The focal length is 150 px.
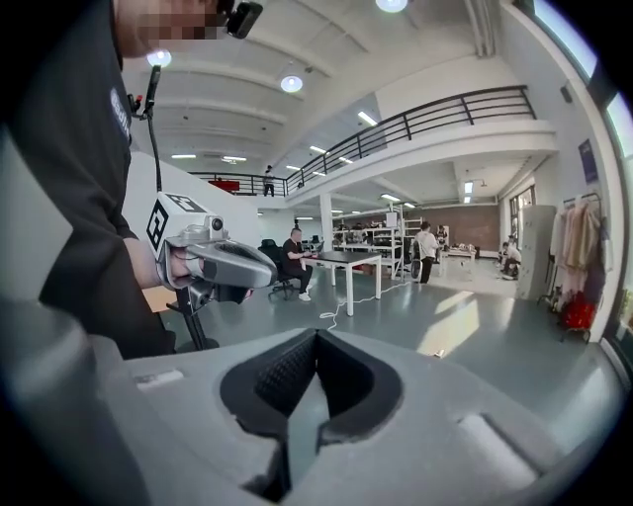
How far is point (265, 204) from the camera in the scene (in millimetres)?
5517

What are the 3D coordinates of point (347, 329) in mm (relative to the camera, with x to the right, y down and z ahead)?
(350, 875, 1637)

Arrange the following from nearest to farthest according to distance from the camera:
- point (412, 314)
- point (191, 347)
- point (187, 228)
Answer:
1. point (187, 228)
2. point (191, 347)
3. point (412, 314)

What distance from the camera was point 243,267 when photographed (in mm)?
154

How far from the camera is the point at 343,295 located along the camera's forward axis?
265.7 centimetres

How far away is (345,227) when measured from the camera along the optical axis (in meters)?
4.214

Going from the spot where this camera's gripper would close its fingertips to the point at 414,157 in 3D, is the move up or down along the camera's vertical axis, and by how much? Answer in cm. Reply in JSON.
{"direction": "up", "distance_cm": 187.0}

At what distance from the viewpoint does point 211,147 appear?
17.051 ft

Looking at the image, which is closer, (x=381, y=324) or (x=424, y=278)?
(x=381, y=324)

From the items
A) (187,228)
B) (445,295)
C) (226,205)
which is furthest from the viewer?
(226,205)

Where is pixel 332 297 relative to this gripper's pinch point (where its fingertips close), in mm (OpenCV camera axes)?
(271, 700, 2454)

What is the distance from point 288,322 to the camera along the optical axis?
6.147ft

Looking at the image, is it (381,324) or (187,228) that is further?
(381,324)

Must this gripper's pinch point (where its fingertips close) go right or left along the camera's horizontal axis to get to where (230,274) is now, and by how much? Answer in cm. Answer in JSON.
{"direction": "left", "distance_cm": 8.9}

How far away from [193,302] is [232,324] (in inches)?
83.68

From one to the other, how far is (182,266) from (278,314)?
2.160m

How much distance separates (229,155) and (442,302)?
9638 mm

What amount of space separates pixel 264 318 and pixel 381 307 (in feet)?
5.572

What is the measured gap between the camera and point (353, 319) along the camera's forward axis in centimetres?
183.7

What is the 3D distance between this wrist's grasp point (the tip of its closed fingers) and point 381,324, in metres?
1.891

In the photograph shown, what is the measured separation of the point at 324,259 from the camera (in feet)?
6.988

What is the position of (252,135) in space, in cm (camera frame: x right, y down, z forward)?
(-279.2, -512.7, 515.7)

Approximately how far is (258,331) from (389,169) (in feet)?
11.962

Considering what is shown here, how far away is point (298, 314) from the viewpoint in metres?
2.060

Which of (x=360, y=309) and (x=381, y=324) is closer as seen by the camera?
(x=381, y=324)

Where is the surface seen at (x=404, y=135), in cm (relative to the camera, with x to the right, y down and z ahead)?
(177.9, -246.1, 236.0)

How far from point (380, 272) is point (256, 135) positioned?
7200mm
